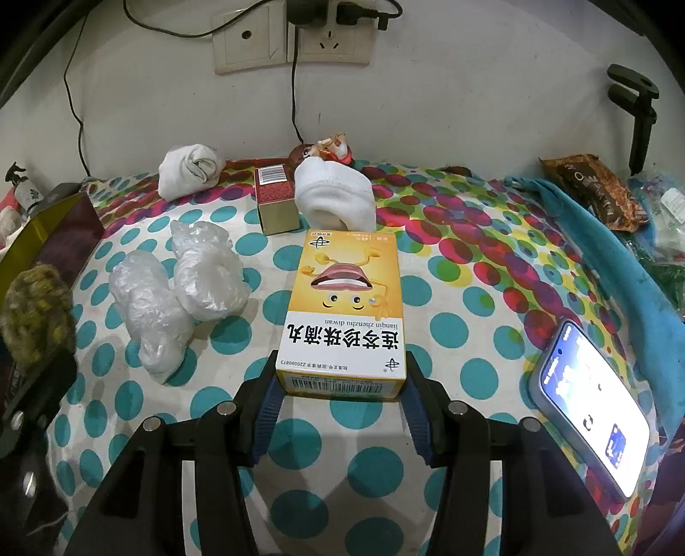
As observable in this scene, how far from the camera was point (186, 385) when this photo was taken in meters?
0.113

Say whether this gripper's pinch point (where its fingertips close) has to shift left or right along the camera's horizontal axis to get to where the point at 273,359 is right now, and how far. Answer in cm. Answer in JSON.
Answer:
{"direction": "left", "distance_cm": 3.0}

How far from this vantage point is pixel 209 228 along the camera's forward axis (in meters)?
0.139

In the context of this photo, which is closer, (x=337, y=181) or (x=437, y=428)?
(x=437, y=428)

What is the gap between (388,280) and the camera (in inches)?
4.84

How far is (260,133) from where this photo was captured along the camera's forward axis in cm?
25.8

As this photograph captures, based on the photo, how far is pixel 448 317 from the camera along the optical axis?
14.7 centimetres

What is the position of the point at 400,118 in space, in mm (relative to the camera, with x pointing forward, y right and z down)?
(240, 64, -189)

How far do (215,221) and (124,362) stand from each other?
0.133m

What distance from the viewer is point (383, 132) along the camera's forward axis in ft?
0.834

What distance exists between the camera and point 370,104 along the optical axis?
229 millimetres

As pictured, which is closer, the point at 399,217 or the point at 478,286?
the point at 478,286

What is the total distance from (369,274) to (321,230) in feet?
0.135

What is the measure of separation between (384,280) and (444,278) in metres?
0.065

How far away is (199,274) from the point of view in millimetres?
114

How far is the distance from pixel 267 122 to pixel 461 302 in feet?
0.891

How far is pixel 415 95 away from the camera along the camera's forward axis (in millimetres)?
216

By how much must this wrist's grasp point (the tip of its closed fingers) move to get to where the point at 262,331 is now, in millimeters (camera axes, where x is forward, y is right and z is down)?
(8, -44, -14)

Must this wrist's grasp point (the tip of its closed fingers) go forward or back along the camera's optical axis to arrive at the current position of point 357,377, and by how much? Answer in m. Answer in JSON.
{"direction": "back", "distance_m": 0.035}

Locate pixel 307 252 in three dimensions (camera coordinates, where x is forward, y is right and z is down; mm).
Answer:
(135, -18, -20)

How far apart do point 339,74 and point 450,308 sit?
0.248 meters

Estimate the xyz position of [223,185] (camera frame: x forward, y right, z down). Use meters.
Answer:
(0.237, -0.122, -0.108)

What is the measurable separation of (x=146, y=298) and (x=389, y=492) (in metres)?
0.145

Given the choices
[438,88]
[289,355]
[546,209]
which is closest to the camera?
[289,355]

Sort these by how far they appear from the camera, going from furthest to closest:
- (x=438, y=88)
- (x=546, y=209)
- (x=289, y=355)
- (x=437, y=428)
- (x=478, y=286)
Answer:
(x=546, y=209), (x=438, y=88), (x=478, y=286), (x=289, y=355), (x=437, y=428)

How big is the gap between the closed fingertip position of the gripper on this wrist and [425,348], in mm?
44

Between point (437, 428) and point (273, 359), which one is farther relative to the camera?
point (273, 359)
